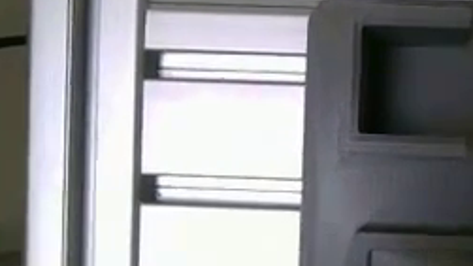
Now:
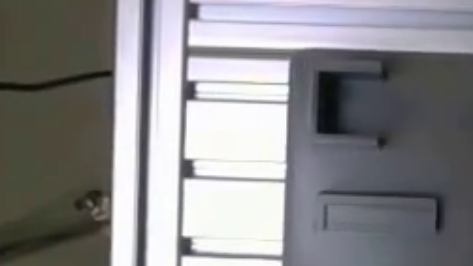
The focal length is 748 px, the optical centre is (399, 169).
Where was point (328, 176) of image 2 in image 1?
[376, 199]
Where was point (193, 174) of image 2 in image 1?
[155, 195]
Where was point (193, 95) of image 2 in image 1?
[155, 72]
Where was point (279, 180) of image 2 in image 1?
[292, 206]
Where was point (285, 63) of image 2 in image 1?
[302, 20]
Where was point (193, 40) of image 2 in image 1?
out of view
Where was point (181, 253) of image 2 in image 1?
out of view
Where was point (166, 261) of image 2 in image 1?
out of view
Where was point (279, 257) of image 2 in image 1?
out of view
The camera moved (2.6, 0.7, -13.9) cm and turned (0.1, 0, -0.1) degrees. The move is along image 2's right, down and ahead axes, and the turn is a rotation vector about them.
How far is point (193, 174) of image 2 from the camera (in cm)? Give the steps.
In image 1: (155, 195)
Lens distortion: small
Corrected for the turn = (155, 195) rotated by (-0.1, 0, 0.1) degrees = (155, 196)
Shift in x = 155 - 193 = -38 px
Pixels from centre = 155 - 399 = -244 px
Depth = (focal length * move right - pixels from centre * move ahead) / shift = (748 * 2.6 - (-244) * (-13.9)) / (-38) = (1944.8 - 3391.6) / (-38) = -1446.8 / (-38) = 38.1 cm
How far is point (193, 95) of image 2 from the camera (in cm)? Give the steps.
In image 1: (155, 72)
Lens distortion: small
Corrected for the turn = (155, 72) rotated by (-0.1, 0, 0.1) degrees = (155, 73)
Shift in x = 155 - 193 = -38 px
Pixels from centre = 155 - 399 = -244 px
Depth = (focal length * move right - pixels from centre * move ahead) / shift = (748 * 2.6 - (-244) * (-13.9)) / (-38) = (1944.8 - 3391.6) / (-38) = -1446.8 / (-38) = 38.1 cm
